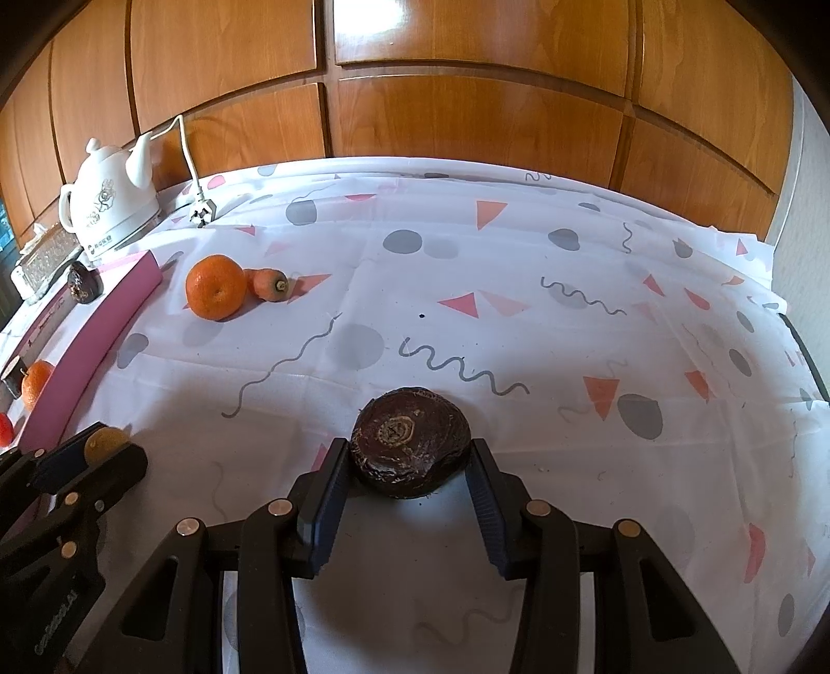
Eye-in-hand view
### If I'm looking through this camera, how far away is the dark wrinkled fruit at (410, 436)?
~10.7 cm

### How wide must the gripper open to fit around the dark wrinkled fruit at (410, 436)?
~4.1 cm

